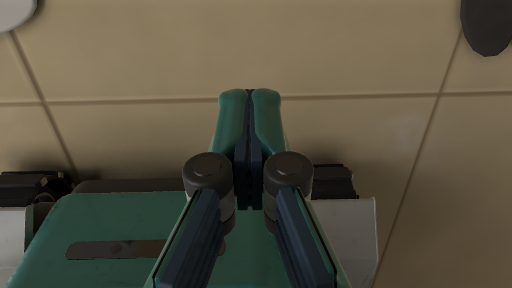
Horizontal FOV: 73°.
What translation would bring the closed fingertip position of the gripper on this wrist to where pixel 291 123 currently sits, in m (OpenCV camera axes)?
(0.050, -0.023, 0.322)

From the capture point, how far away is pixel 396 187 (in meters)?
0.535

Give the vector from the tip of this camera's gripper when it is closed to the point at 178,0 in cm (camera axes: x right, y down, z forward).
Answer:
(-7.9, -14.6, 22.5)

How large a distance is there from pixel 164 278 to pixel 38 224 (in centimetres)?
46.4

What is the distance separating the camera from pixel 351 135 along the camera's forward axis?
47.2cm

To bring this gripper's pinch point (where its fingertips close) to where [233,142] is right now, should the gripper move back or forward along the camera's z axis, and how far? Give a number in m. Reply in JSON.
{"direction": "back", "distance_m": 0.025}

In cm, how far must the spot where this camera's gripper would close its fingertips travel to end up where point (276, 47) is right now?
28.0

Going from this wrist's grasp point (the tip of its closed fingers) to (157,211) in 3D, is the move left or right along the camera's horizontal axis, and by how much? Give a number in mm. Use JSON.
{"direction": "left", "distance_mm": 111}

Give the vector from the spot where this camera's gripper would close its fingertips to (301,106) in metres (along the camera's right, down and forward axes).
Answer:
(0.061, -0.044, 0.306)

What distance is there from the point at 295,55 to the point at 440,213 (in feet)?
1.259

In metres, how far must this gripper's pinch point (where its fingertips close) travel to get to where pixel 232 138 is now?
0.025

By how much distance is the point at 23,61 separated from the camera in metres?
0.399

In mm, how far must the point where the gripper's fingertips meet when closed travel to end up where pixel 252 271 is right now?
234

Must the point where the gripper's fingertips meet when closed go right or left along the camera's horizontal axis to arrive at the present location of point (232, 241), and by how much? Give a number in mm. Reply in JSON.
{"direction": "left", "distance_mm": 22}

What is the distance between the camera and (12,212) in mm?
391

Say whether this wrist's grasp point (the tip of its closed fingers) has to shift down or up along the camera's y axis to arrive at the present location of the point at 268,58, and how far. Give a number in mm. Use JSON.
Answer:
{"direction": "up", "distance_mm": 95}

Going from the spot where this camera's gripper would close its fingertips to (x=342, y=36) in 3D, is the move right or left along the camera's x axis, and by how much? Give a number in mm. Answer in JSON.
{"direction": "right", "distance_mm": 100}

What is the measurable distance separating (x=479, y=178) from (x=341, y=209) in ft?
0.921

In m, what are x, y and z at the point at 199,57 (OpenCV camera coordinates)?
(-0.066, -0.101, 0.400)

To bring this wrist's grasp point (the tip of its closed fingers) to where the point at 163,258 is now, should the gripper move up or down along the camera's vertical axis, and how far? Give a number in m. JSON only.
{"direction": "down", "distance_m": 0.031}
